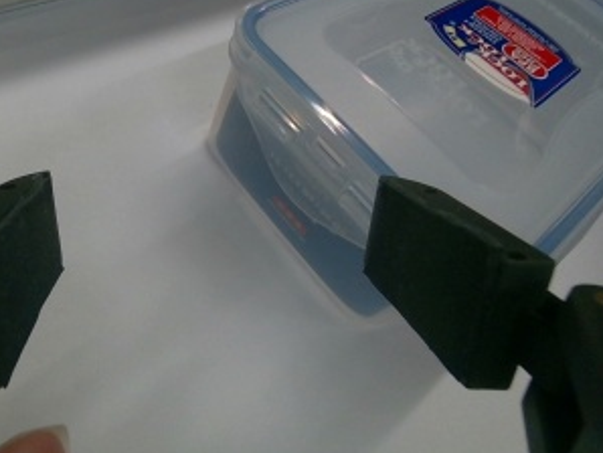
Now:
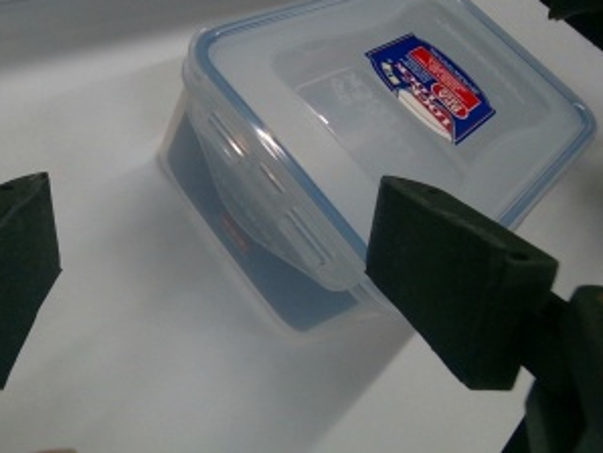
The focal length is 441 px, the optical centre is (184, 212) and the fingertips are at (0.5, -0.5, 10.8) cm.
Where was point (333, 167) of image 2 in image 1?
[397, 138]
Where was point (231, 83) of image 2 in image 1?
[282, 57]
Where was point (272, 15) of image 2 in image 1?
out of view
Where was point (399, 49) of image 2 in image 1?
[463, 10]
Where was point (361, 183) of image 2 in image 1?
[429, 153]
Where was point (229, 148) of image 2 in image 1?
[283, 125]
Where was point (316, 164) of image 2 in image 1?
[379, 136]
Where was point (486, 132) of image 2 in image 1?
[570, 92]
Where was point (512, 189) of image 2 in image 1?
[601, 158]
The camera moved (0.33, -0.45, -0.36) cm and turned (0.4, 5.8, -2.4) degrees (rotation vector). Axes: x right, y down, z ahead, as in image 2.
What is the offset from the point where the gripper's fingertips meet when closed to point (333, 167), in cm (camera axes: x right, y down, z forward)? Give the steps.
Same point in image 1: (397, 138)
Lens distortion: small
Corrected for the turn = (397, 138) rotated by (-0.4, -5.8, 2.4) degrees = (347, 152)
Parallax in y = 152 − 167 = -15 px
Pixels from centre = 152 − 212 = -60 px
Depth = (focal length × move down − pixels from centre × move ahead) / parallax = (441 × (-0.45) − (-60) × (-0.36)) / (-15) = (-198.45 − 21.6) / (-15) = -220.05 / (-15) = 14.7 cm
Right of the camera = (x − centre x) × depth / focal length = (333 − 184) × 14.7 / 441 = 5.0 cm
Down from the camera = (y − centre y) × depth / focal length = (167 − 212) × 14.7 / 441 = -1.5 cm
Offset = (right, down, depth) − fingertips = (5.0, -1.5, 14.7) − (0.5, -0.5, 10.8) = (4.5, -1.0, 3.9) cm
Between the fingers? no
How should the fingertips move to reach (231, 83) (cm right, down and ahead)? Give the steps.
Same point in image 1: (282, 57)
Lens distortion: small
Corrected for the turn = (282, 57) rotated by (-0.4, -5.8, 2.4) degrees = (242, 66)
Parallax in y = 66 − 83 = -17 px
Pixels from centre = 66 − 212 = -146 px
Depth = (focal length × move down − pixels from centre × move ahead) / parallax = (441 × (-0.45) − (-146) × (-0.36)) / (-17) = (-198.45 − 52.56) / (-17) = -251.01 / (-17) = 14.8 cm
Right of the camera = (x − centre x) × depth / focal length = (231 − 184) × 14.8 / 441 = 1.6 cm
Down from the camera = (y − centre y) × depth / focal length = (83 − 212) × 14.8 / 441 = -4.3 cm
Offset = (right, down, depth) − fingertips = (1.6, -4.3, 14.8) − (0.5, -0.5, 10.8) = (1.1, -3.8, 4.0) cm
Between the fingers? no
